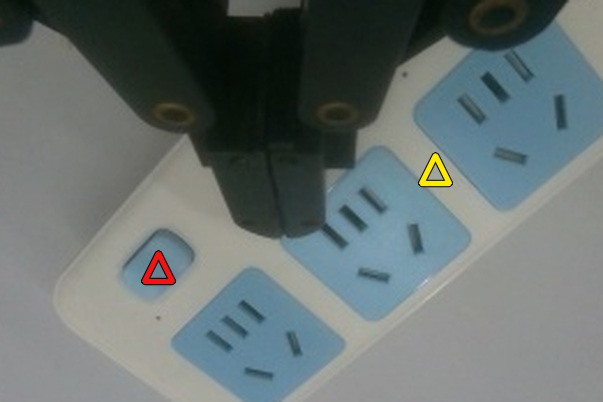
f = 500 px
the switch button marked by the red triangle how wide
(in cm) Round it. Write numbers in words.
One centimetre
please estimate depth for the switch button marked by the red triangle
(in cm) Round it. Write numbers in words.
Twelve centimetres
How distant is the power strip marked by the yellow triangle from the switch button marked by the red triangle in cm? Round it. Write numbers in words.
Seven centimetres
